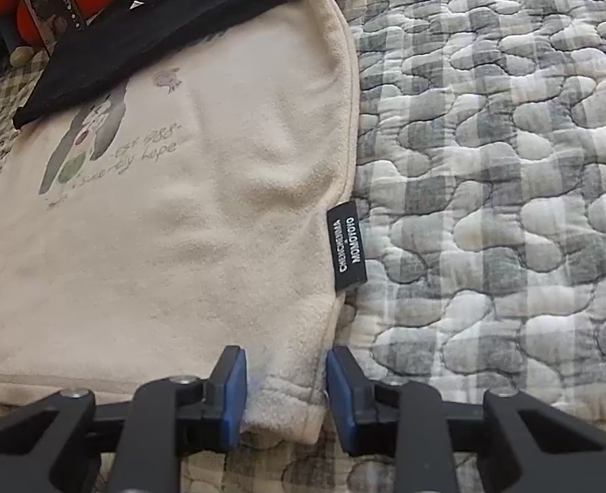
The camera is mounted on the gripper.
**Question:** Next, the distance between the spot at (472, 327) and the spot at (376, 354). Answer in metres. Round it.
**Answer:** Close to 0.03 metres.

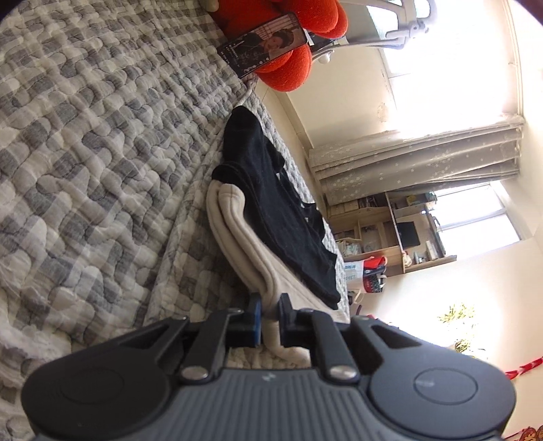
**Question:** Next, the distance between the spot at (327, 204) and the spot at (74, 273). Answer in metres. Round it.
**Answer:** Close to 2.84 metres.

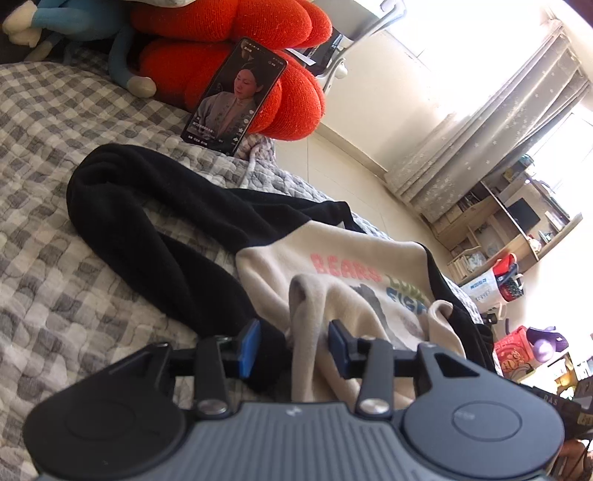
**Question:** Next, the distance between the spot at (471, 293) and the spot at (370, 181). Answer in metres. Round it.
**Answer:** Close to 1.17 metres.

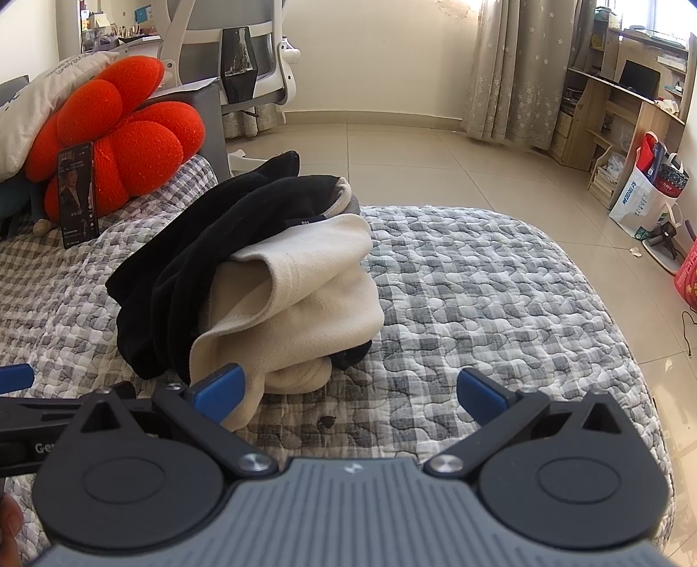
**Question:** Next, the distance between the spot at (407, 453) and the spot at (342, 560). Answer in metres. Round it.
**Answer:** Close to 0.18 metres.

